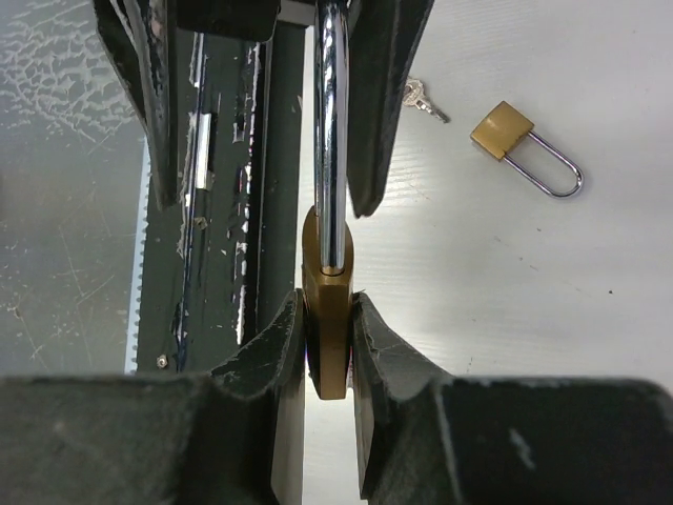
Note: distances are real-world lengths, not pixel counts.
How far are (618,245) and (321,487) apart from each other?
251 mm

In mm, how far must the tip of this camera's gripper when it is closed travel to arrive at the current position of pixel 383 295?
145

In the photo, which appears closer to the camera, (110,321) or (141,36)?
(141,36)

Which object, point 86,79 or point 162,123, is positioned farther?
point 86,79

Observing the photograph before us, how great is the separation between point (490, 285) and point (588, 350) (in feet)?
0.213

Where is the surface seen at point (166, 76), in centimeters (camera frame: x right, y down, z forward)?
(-4.1, -4.3, 9.9)

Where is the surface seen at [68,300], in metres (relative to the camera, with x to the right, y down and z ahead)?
(-0.274, 0.048, 0.416)

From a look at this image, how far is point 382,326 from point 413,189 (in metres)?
0.196

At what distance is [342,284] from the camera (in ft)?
0.358

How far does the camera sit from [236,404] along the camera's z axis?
0.043 metres

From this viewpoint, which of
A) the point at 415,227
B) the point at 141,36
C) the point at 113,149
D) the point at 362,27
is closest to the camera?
the point at 141,36

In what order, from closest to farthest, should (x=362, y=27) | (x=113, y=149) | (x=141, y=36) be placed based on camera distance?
(x=141, y=36) < (x=362, y=27) < (x=113, y=149)

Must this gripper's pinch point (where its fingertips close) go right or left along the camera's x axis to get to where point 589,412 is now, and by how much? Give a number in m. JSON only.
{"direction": "right", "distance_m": 0.022}

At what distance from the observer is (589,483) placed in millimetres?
30

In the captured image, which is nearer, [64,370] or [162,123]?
[162,123]

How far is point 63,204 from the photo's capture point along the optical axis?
43.7 cm

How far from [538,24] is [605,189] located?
0.119m

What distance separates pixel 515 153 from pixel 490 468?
268 mm

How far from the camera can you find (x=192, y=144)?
1.221ft

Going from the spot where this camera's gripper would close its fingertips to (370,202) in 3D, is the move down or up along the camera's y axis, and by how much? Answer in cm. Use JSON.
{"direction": "up", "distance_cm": 3.3}

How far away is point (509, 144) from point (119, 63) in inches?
8.52

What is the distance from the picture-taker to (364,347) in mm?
94

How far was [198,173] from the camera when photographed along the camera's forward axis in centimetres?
36.7

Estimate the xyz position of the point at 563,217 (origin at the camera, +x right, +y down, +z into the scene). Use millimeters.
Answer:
(139, -22, 249)

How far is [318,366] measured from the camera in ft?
0.400

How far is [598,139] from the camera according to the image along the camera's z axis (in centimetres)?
24.6

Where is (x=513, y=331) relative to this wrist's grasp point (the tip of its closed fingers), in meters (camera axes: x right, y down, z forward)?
(0.112, 0.032, 0.104)
